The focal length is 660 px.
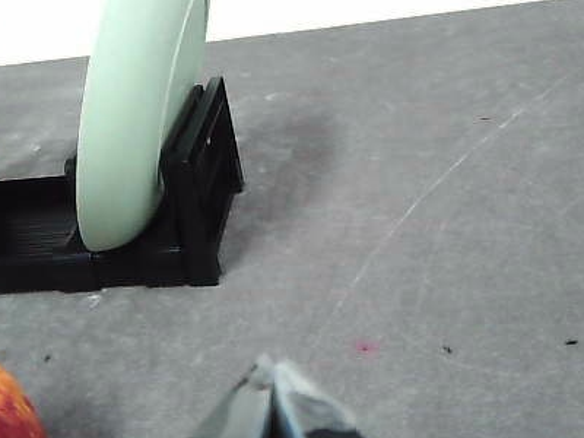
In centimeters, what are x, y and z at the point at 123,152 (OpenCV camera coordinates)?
(-7.5, -3.0, 29.3)

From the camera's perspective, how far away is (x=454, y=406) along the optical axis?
26.9 cm

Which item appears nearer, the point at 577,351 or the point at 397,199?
the point at 577,351

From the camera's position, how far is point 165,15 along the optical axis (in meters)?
0.296

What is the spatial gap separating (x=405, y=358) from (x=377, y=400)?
0.028 meters

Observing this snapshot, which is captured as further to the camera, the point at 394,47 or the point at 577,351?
the point at 394,47

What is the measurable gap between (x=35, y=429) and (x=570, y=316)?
234 mm

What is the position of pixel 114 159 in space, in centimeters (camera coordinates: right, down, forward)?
(-7.8, -2.6, 29.0)

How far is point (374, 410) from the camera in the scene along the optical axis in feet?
0.893

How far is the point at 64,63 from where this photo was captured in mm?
760

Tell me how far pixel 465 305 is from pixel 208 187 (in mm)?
150

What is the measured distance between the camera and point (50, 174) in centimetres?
51.5

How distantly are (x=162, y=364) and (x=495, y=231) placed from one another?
0.641 ft

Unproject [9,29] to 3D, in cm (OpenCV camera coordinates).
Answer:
(-32.9, -22.0, 77.4)

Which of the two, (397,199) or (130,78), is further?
(397,199)

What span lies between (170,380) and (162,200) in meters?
0.102

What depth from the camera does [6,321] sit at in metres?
0.357

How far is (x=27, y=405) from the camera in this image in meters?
0.238

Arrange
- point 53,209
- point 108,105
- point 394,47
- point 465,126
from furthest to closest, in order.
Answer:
point 394,47 > point 465,126 > point 53,209 > point 108,105

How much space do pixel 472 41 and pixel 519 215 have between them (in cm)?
30.9

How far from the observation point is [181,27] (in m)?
0.314

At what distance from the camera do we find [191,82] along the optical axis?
15.31 inches

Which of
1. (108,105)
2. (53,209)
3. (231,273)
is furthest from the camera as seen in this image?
(53,209)
